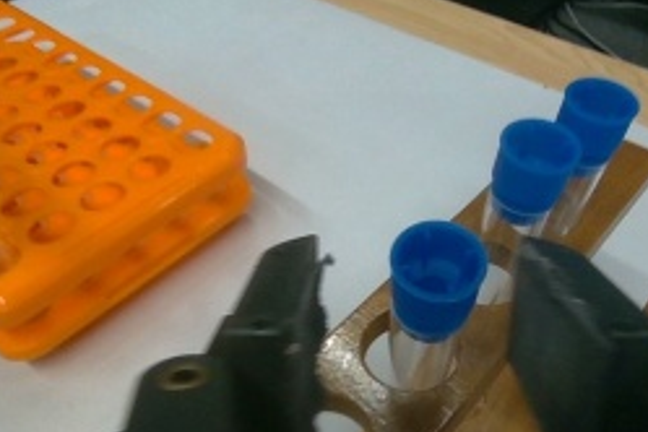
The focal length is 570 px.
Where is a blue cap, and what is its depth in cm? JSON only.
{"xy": [441, 258], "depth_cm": 8.4}
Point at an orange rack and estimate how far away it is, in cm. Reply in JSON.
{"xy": [102, 170], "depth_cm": 23.4}
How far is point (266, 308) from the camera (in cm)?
8.0
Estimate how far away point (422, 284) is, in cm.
8.8
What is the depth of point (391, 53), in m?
0.385
